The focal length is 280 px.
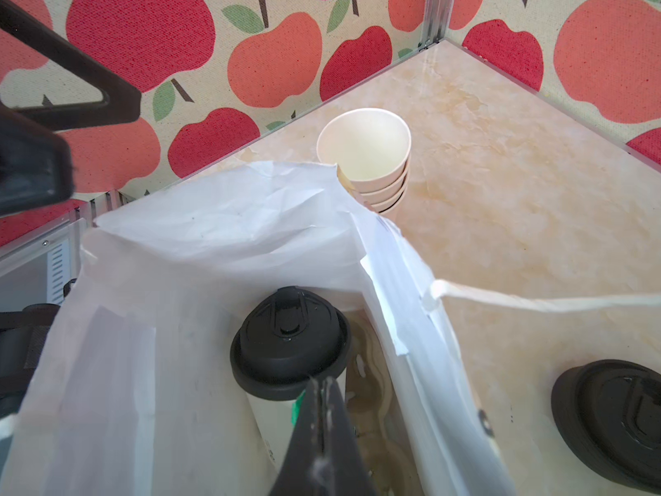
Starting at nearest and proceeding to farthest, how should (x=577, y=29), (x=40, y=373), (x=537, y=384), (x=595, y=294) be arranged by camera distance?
(x=40, y=373) → (x=537, y=384) → (x=595, y=294) → (x=577, y=29)

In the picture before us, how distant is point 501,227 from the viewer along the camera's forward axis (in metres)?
0.380

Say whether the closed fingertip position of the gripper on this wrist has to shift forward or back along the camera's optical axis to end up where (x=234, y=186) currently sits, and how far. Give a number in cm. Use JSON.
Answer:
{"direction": "forward", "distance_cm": 2.4}

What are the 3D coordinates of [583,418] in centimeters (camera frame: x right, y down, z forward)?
(22.0, 13.9, 25.7)

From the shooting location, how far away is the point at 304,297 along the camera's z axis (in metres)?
0.169

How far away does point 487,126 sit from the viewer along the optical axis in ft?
1.507

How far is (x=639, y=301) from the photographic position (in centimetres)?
32.1

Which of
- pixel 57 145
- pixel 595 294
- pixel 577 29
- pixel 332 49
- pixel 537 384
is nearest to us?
pixel 57 145

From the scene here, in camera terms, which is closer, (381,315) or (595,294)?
(381,315)

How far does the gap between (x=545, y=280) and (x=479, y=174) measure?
0.162 m

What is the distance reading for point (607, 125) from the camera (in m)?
0.441

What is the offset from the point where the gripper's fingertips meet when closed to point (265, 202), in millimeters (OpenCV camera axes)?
(-26, -67, 28)

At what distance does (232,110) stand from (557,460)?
2.079 feet

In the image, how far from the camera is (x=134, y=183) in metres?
0.513

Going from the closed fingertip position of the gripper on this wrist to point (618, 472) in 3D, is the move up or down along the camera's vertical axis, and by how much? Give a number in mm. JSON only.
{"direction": "down", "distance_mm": 123}

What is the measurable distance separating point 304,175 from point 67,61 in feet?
0.328

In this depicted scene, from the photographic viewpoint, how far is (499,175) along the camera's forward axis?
1.363 ft

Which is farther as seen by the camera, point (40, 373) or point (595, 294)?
point (595, 294)

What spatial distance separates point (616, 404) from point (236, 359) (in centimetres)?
30.7

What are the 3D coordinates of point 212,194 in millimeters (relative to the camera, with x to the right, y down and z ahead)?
(-53, -23, 122)

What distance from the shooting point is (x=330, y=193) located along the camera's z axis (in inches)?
4.77

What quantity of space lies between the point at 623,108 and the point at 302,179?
1.817 feet

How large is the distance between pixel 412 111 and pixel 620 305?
37.7 cm

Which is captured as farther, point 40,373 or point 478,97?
point 478,97

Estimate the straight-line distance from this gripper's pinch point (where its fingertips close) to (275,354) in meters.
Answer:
0.061

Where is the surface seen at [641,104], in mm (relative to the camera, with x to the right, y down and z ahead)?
(433, -187, 400)

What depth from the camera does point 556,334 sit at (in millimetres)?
319
